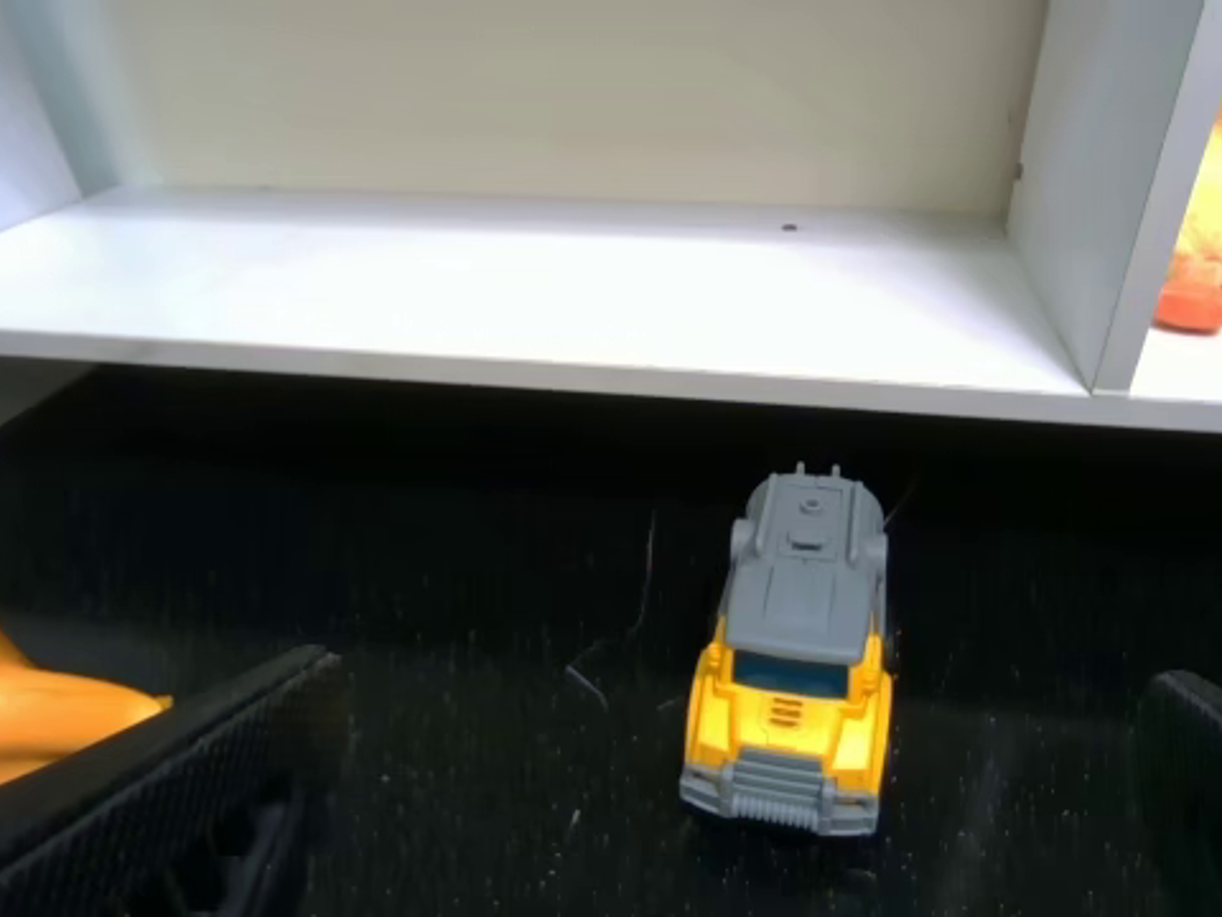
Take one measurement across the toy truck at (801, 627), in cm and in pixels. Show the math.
True size: about 10.7 cm
Edge pixels: (774, 823), (822, 477)
Size in the image = sqrt((822 - 774)^2 + (823 - 477)^2) = 349 px
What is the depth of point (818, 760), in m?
0.220
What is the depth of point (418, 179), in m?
0.478
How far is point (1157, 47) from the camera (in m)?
0.252
